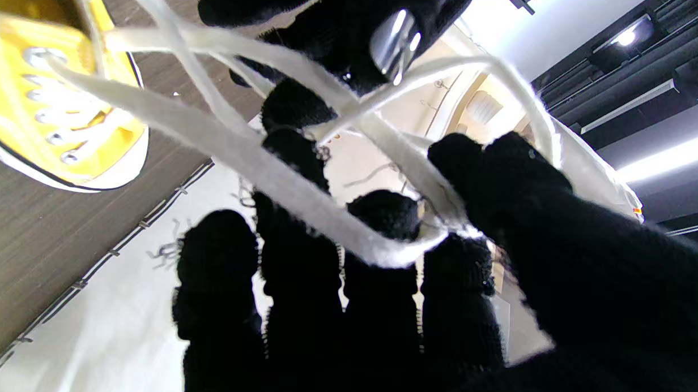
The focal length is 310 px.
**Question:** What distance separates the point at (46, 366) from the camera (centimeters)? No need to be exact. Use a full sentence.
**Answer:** The point at (46, 366) appears at a camera distance of 32 centimeters.

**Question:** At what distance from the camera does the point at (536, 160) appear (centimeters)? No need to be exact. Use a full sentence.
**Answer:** In camera coordinates, the point at (536, 160) has a depth of 7 centimeters.

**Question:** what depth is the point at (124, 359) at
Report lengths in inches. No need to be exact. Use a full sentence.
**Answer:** The point at (124, 359) lies at roughly 14 inches from the camera.

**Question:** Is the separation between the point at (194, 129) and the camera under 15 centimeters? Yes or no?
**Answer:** Yes

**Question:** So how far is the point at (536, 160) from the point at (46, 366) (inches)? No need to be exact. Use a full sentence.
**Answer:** The vector from the point at (536, 160) to the point at (46, 366) has a length of 19 inches.

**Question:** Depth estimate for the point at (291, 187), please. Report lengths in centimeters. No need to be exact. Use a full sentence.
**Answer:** From the lens, the point at (291, 187) is about 8 centimeters away.

